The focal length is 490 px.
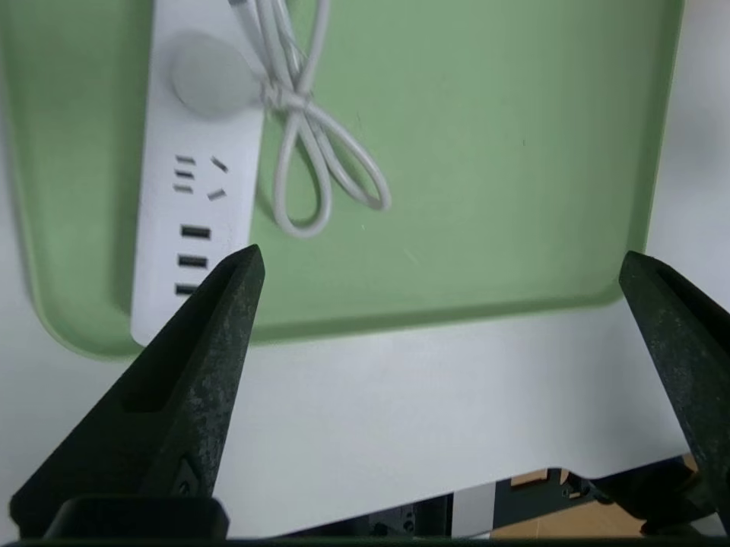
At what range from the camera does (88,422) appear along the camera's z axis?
0.073 m

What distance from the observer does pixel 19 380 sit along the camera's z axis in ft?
0.832

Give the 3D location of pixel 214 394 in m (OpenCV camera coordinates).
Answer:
(-0.027, 0.022, 0.091)

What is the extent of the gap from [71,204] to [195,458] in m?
0.203

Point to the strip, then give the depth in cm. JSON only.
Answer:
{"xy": [195, 198], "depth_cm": 22.9}

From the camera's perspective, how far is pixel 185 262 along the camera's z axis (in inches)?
9.20

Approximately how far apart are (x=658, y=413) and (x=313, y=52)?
1.376 feet

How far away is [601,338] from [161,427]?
0.377 meters

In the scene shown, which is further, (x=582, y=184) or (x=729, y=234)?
(x=729, y=234)

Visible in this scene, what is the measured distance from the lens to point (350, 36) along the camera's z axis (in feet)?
0.860

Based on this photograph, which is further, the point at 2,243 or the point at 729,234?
the point at 729,234

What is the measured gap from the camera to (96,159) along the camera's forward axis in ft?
0.785

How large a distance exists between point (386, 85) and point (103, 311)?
191 millimetres

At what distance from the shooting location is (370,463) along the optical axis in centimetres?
33.4

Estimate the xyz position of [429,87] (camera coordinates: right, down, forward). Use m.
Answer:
(0.038, -0.108, 0.282)

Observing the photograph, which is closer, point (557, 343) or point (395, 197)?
point (395, 197)

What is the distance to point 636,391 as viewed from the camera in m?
0.406

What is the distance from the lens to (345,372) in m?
0.311
